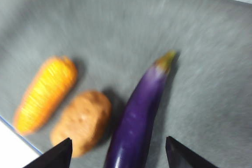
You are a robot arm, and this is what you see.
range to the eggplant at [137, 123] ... 227mm
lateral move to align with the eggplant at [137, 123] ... Right 21mm
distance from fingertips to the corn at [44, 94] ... 201mm
